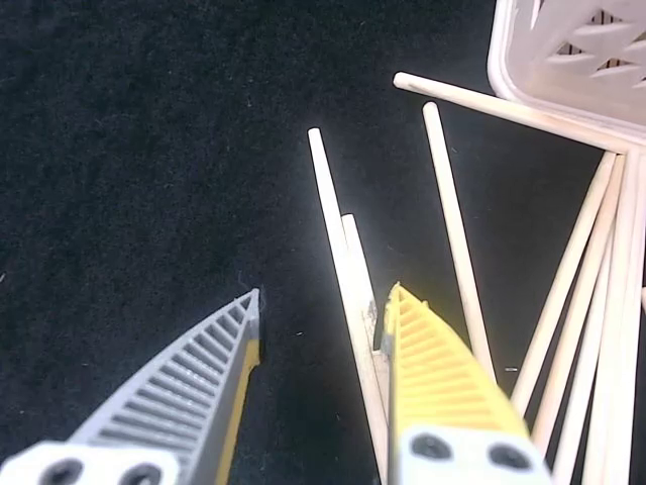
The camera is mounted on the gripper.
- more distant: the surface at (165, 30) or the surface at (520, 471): The surface at (165, 30)
